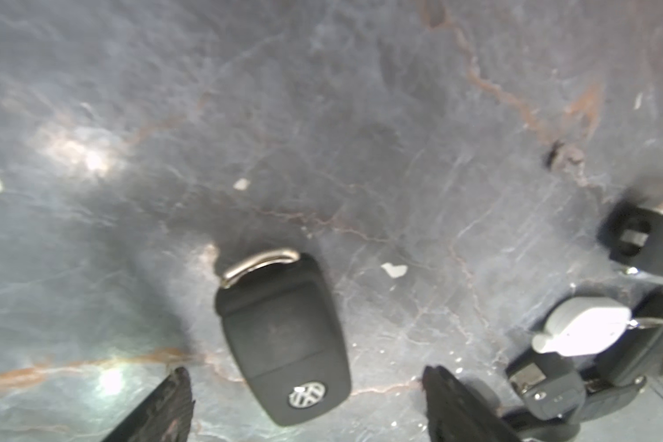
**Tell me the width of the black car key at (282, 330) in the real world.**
31 millimetres

